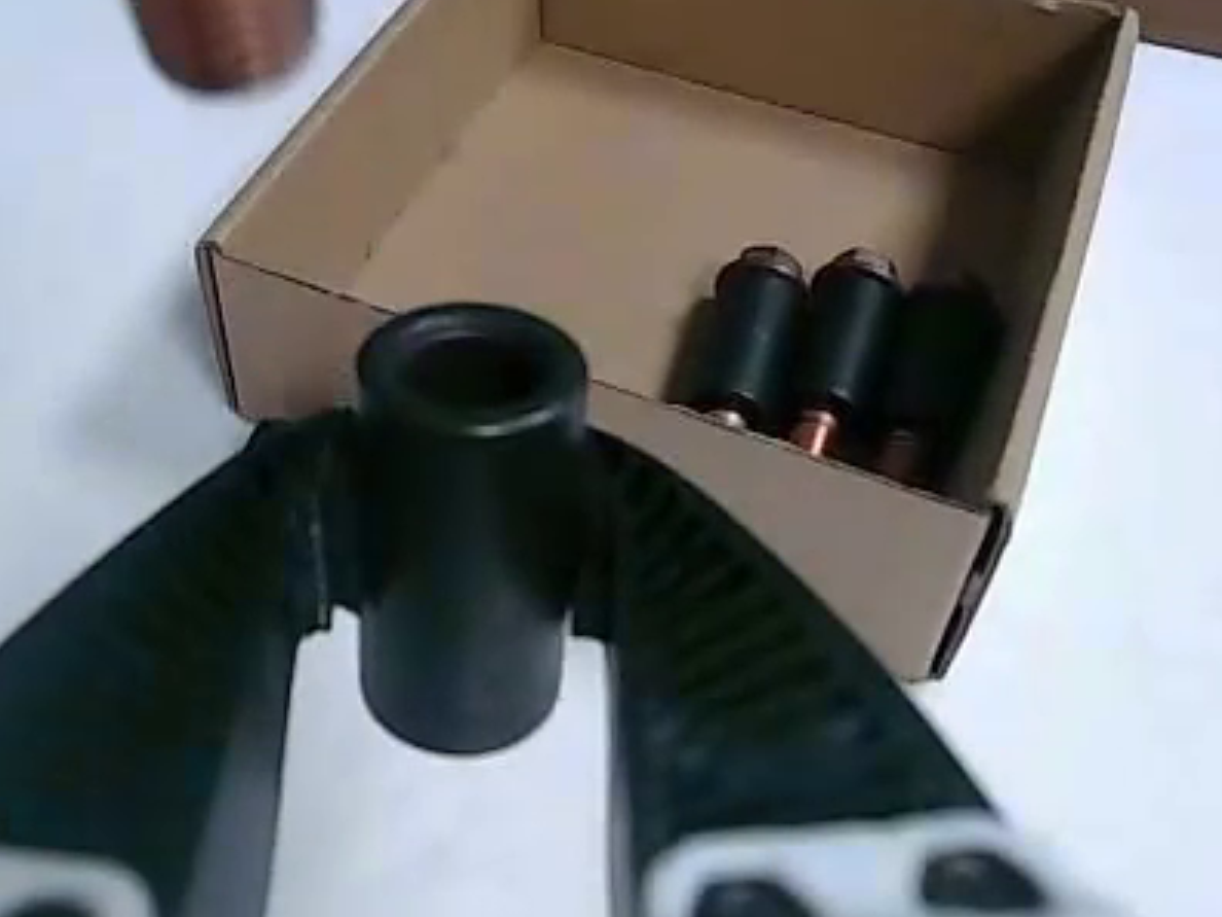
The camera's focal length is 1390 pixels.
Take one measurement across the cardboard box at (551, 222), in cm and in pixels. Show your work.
Real size ≈ 15.3 cm
Opposite edges: (277, 151), (1057, 354)
Size in the image = sqrt((1057 - 277)^2 + (354 - 151)^2) = 806 px
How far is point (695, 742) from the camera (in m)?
0.089
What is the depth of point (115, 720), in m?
0.091
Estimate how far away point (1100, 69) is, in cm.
31.6
